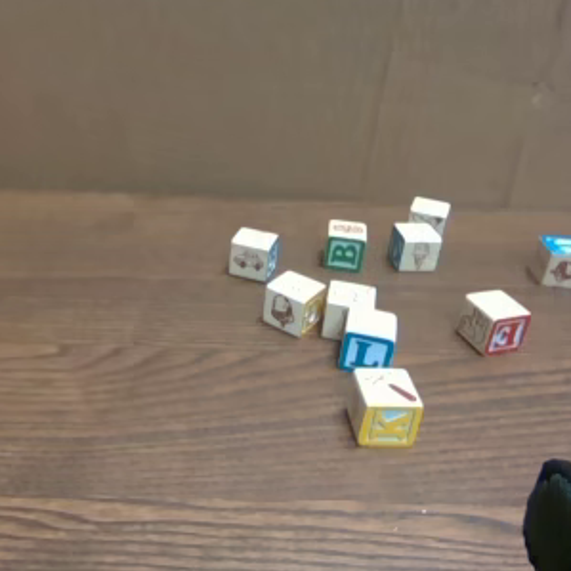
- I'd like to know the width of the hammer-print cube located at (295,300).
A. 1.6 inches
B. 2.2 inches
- A
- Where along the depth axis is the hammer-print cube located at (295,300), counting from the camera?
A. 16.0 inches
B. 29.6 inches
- A
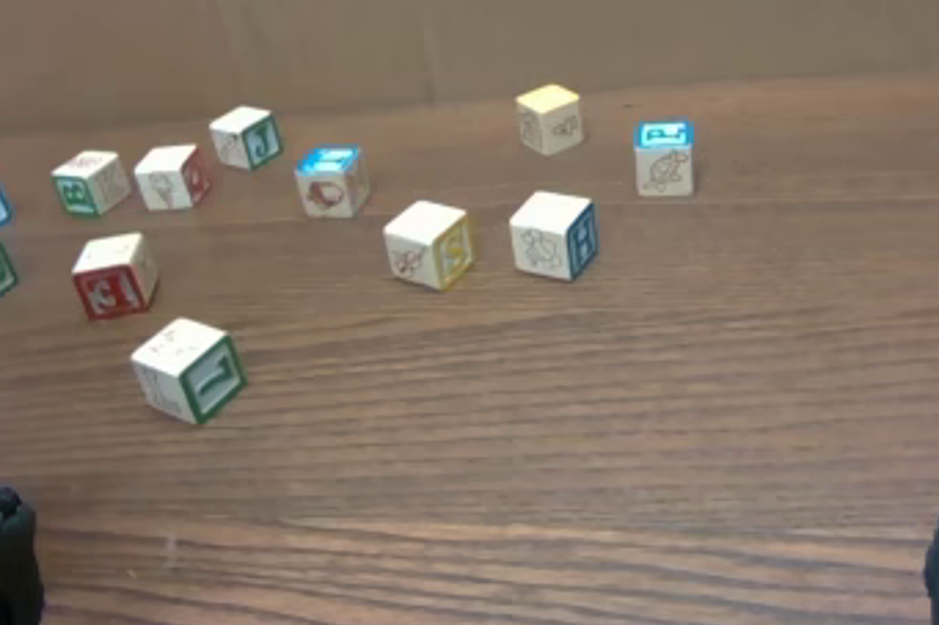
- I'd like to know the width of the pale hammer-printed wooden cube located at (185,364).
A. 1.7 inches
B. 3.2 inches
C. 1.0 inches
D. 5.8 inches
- A
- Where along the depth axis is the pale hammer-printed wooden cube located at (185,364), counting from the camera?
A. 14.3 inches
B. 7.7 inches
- A
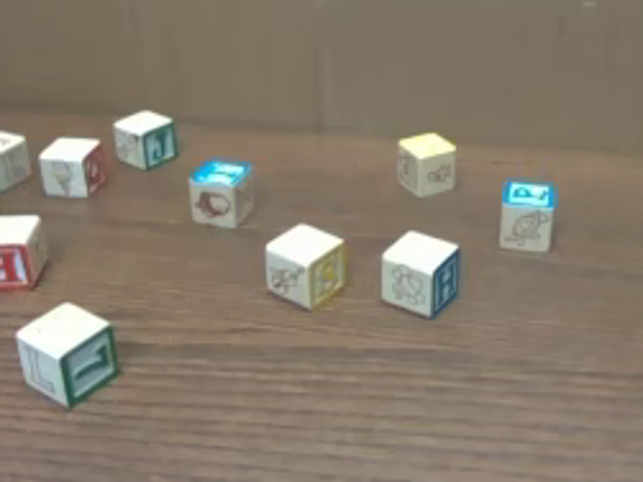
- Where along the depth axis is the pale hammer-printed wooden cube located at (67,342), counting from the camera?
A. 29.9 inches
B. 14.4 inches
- B
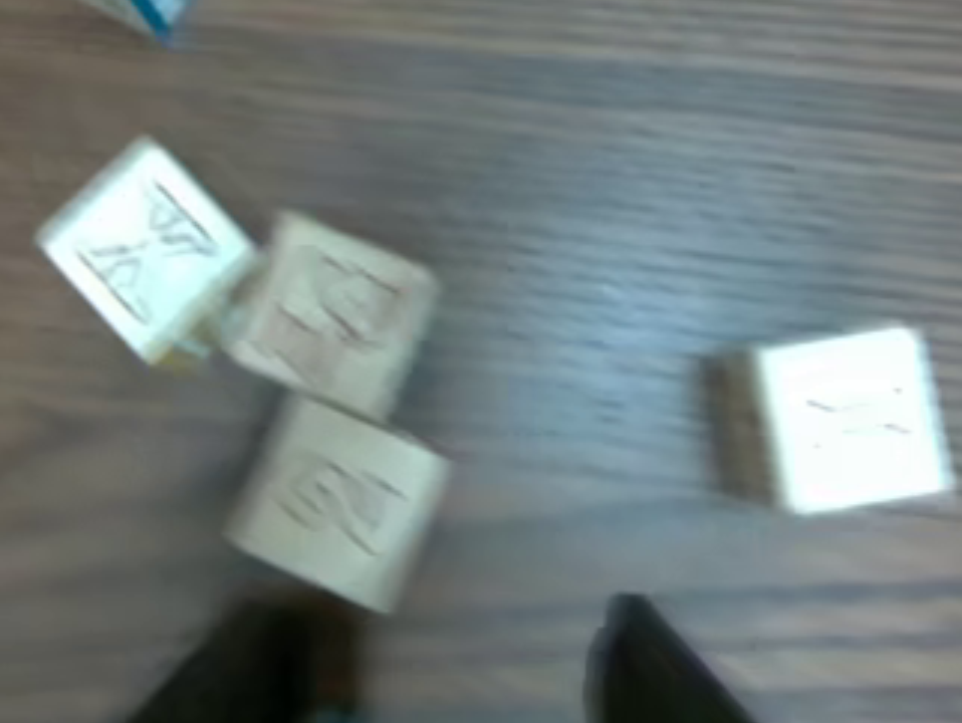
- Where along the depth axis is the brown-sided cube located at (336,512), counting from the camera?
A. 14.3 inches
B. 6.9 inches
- B
